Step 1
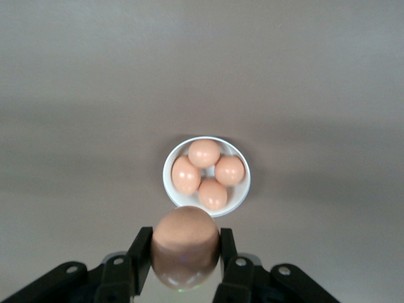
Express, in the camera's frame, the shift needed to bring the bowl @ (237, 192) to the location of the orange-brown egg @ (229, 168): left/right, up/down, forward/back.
left by 0.5 inches, up by 1.4 inches, back by 0.8 inches
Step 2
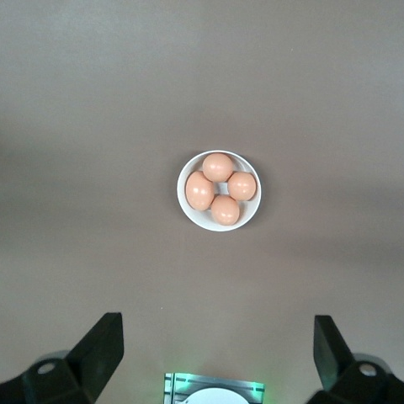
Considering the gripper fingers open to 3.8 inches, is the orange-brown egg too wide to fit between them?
no
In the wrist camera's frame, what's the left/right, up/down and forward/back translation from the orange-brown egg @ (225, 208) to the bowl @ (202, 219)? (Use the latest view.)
left by 1.4 inches, down by 0.7 inches, forward by 0.8 inches
